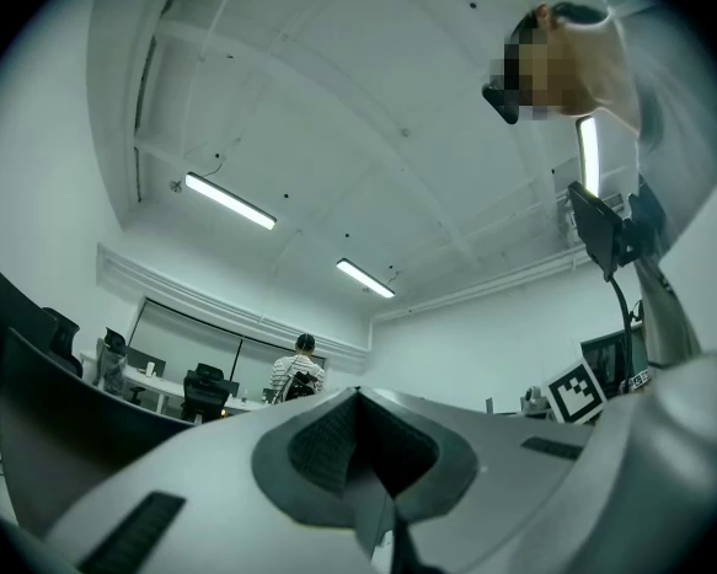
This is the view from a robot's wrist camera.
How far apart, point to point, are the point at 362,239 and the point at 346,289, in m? approximately 1.49 m
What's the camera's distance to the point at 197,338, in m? approximately 2.29 m
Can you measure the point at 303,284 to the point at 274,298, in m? approximately 0.64 m
